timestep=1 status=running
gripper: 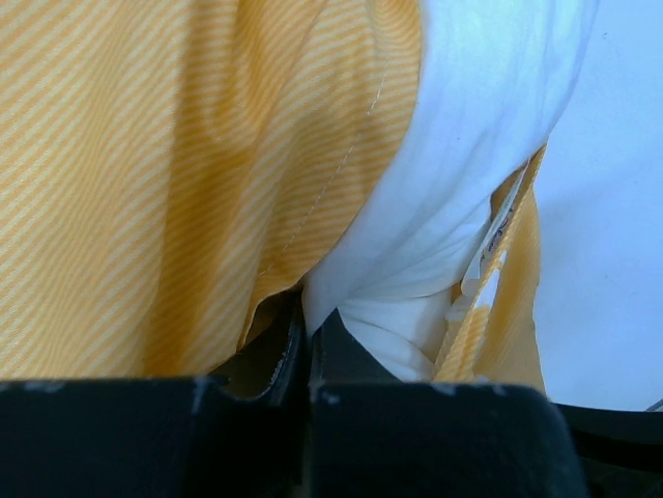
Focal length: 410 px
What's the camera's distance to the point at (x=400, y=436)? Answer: 3.1 cm
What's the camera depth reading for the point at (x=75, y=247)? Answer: 9.8 cm
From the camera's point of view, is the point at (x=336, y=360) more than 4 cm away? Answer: yes
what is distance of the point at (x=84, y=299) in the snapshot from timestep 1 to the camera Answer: 9.7 cm
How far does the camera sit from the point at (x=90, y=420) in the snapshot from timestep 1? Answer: 3.2 cm
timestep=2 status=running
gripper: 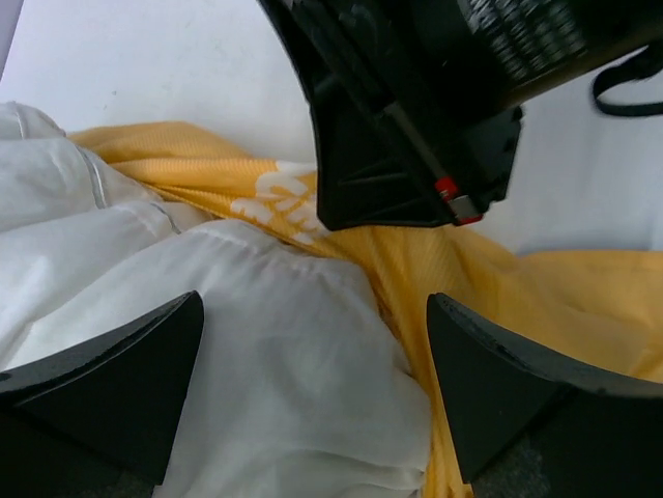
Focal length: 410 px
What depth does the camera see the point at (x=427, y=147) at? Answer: 11.3 cm
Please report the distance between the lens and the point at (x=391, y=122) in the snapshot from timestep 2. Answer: 11.2 cm
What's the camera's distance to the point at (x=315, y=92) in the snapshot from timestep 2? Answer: 12.8 cm
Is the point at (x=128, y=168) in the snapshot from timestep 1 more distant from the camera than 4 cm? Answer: yes
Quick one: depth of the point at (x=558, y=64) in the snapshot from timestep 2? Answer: 9.6 cm
